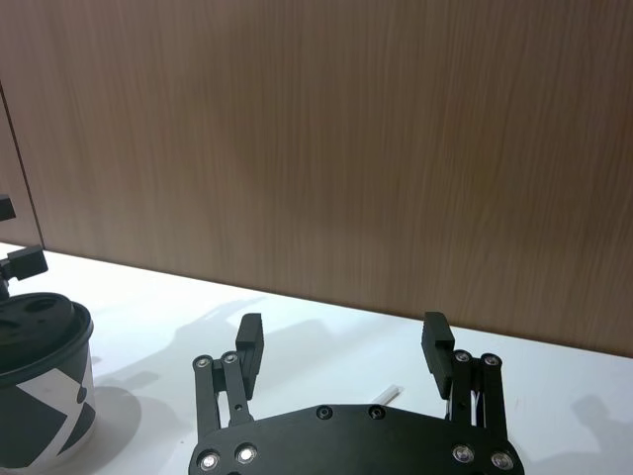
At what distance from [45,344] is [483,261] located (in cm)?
37.9

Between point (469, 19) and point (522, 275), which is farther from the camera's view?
point (522, 275)

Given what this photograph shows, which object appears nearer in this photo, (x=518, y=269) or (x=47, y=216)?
(x=518, y=269)

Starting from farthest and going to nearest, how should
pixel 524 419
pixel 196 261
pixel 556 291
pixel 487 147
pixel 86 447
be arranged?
pixel 196 261
pixel 556 291
pixel 487 147
pixel 524 419
pixel 86 447

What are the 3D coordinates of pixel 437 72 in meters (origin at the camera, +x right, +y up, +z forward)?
(0.108, 0.150, 0.350)

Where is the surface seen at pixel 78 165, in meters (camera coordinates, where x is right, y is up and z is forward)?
(-0.331, 0.100, 0.533)

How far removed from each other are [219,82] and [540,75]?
1.027 feet

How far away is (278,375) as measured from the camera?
361mm

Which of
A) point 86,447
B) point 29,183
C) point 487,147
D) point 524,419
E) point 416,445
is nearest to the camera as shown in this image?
point 416,445

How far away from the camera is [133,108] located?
18.51 inches

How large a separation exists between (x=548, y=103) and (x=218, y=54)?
12.76 inches

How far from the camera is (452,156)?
37.3cm

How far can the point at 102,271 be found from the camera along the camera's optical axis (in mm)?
555

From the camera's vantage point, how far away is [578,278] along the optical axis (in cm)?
37.5

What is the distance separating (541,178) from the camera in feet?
1.16

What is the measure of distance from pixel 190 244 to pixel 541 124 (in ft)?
1.39

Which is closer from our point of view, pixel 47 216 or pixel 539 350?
pixel 539 350

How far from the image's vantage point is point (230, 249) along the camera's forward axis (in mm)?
501

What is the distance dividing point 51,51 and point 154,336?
377mm

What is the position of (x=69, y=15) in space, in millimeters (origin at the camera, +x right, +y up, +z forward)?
(-291, 261, 451)

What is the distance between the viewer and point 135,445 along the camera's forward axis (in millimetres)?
289

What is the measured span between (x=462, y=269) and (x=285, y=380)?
0.21 metres

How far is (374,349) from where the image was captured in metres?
0.40
